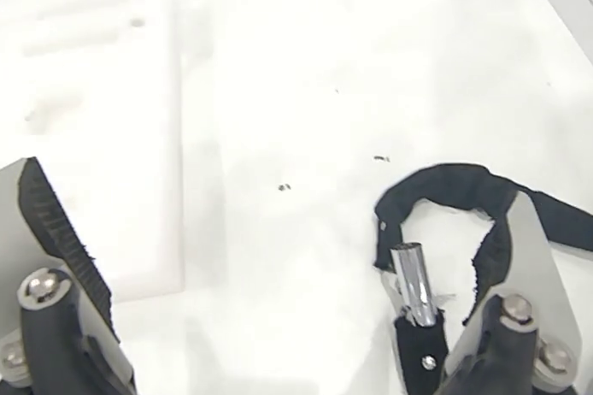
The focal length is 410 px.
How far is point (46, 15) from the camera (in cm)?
40.6
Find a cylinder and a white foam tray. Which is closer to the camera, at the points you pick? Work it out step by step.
Cylinder: at (411, 286), depth: about 24.6 cm
White foam tray: at (139, 223), depth: about 27.7 cm
Compare the depths: 24.6 < 27.7
Answer: cylinder
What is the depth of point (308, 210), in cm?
31.1
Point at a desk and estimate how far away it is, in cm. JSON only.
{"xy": [315, 11], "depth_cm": 42.2}
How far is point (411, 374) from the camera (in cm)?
23.6
